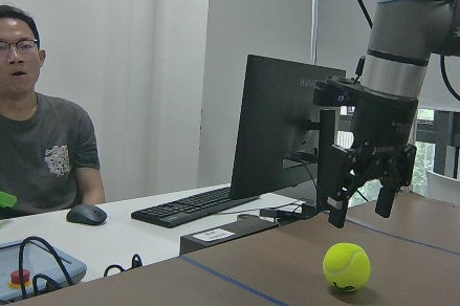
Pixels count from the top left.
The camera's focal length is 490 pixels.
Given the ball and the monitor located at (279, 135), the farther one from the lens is the monitor.
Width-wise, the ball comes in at 6.7 cm.
